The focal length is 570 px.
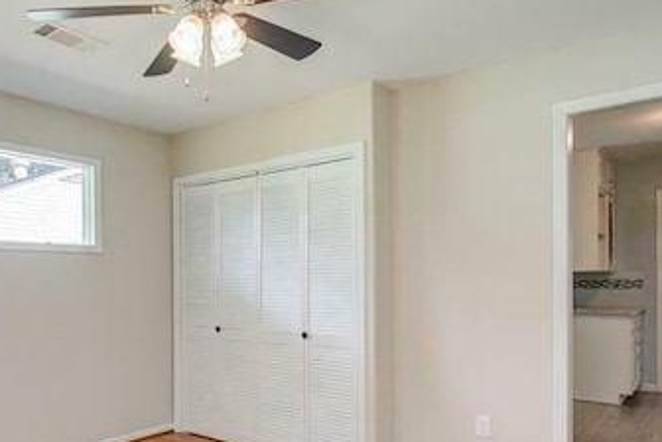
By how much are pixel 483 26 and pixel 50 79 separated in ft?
7.72

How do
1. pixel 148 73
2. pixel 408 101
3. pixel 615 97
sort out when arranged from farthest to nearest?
pixel 408 101 > pixel 615 97 > pixel 148 73

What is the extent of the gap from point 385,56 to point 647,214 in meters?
4.76

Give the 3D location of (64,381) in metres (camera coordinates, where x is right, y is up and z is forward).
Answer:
(-1.81, -1.08, 3.50)

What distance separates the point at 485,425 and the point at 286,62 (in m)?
2.29

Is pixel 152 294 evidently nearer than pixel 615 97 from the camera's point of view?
No

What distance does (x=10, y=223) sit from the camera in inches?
132

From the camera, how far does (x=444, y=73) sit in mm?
3554

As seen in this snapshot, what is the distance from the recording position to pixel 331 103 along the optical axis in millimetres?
3732

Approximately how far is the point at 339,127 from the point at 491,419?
76.0 inches

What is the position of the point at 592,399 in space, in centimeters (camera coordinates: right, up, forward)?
(239, -170, 577)

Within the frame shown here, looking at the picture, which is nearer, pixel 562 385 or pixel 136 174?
pixel 562 385

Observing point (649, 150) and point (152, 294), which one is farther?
point (649, 150)

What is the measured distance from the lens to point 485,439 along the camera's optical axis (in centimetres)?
331

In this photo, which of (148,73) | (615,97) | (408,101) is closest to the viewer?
(148,73)

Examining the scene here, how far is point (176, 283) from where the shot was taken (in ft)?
14.5

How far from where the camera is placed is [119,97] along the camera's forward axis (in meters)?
3.56

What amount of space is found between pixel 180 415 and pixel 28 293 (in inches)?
64.5

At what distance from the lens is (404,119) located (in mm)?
3720

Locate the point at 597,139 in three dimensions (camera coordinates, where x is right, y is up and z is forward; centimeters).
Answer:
(225, 68, 556)

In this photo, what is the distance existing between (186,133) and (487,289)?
8.33ft

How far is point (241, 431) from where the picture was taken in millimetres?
3986

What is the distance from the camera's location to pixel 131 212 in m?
4.16
